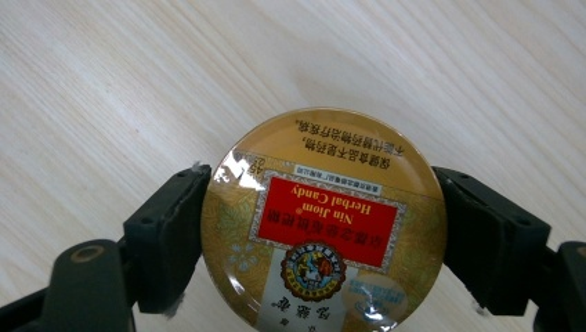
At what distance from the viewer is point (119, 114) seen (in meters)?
0.153

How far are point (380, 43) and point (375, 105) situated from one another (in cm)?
3.3

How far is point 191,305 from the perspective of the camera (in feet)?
0.534

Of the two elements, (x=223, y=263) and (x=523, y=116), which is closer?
(x=223, y=263)

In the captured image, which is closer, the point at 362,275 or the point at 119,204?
the point at 362,275

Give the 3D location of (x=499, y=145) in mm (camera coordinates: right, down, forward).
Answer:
(116, -11, 167)

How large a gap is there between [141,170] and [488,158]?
0.619ft

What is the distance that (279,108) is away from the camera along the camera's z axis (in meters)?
0.158

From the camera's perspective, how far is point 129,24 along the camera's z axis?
0.491ft

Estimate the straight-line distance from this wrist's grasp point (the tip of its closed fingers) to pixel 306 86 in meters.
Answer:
0.066

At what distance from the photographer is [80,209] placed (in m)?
0.155

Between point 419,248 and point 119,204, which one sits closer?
point 419,248

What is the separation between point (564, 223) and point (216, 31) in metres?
0.222

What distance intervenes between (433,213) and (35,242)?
0.622 ft

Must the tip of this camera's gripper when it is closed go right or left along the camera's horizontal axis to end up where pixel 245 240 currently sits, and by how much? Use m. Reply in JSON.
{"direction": "left", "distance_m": 0.021}

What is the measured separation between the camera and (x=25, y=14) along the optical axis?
0.147 m

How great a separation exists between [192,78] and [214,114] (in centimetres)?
2.1

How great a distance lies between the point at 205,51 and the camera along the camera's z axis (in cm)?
15.3

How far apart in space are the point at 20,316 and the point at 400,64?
171mm

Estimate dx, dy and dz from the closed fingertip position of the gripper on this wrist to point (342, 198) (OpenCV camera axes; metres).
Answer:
(0.003, 0.001, -0.038)

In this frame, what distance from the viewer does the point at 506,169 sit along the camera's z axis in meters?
0.168

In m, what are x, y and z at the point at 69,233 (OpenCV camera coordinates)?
(-0.117, 0.035, 0.156)

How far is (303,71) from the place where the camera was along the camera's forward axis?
0.157m

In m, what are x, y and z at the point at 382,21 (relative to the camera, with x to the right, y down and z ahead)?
(0.047, -0.076, 0.158)

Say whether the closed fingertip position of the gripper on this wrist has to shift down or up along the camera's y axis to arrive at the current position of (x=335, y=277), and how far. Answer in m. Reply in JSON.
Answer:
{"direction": "down", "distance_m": 0.021}
